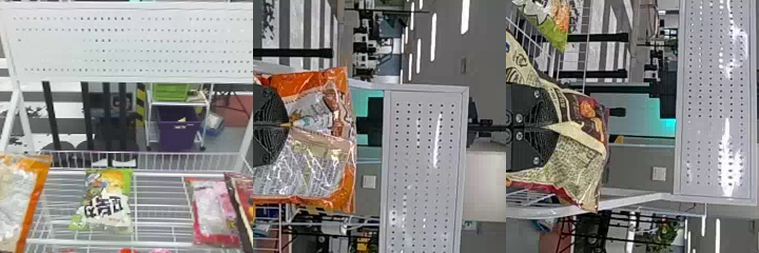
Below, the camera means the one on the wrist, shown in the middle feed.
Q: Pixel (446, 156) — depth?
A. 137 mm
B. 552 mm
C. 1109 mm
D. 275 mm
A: B
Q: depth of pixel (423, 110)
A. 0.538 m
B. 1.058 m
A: A
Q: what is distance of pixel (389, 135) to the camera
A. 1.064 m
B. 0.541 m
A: B
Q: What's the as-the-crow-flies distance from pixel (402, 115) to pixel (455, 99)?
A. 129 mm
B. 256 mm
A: A
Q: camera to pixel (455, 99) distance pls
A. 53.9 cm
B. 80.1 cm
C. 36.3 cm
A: A
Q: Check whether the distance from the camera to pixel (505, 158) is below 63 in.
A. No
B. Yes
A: A
